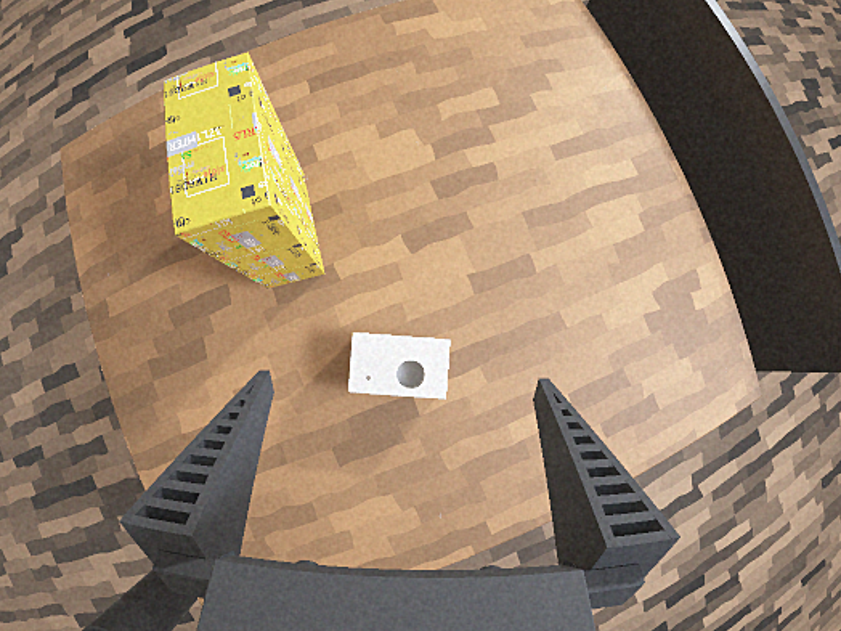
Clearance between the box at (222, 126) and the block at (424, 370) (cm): 7.0
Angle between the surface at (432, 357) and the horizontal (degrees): 0
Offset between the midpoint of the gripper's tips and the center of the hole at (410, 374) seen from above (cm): 1.4
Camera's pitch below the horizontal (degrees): 84
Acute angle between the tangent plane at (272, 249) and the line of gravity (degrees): 0
